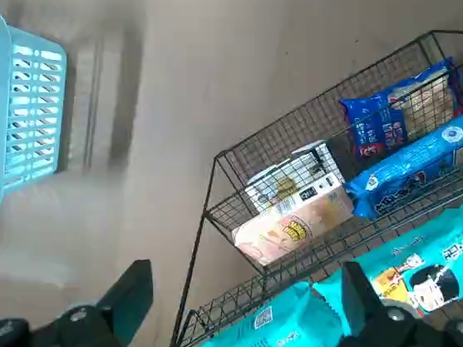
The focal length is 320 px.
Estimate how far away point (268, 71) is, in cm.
57.3
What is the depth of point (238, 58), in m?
0.573
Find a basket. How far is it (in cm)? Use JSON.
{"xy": [34, 61], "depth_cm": 51.2}
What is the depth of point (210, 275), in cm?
64.5
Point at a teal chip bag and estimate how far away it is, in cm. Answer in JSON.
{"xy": [442, 261], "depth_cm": 21.7}
